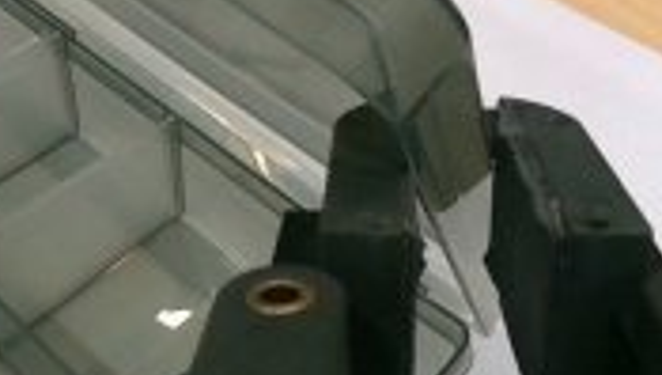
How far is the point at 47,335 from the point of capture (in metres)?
0.223

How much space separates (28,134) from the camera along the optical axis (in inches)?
9.92

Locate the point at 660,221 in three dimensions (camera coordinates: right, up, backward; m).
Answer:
(0.108, -0.011, -0.264)

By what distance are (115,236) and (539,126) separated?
15.8cm

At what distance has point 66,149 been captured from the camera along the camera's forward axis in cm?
26.4

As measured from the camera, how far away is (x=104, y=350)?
0.221 m

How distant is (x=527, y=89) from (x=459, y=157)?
0.217 meters

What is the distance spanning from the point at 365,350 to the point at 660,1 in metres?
0.365

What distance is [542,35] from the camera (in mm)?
324

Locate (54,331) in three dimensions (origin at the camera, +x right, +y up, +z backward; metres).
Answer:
(-0.072, -0.037, -0.224)

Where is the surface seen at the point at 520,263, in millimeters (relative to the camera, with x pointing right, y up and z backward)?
(20, -8, -87)

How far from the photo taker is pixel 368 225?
3.04 inches

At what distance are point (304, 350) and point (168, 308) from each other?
0.175 metres

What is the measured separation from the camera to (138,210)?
231mm

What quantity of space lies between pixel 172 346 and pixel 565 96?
0.170 metres

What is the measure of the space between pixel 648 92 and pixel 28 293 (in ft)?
0.742

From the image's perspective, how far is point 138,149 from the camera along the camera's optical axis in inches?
8.46

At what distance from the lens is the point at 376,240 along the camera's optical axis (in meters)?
0.076
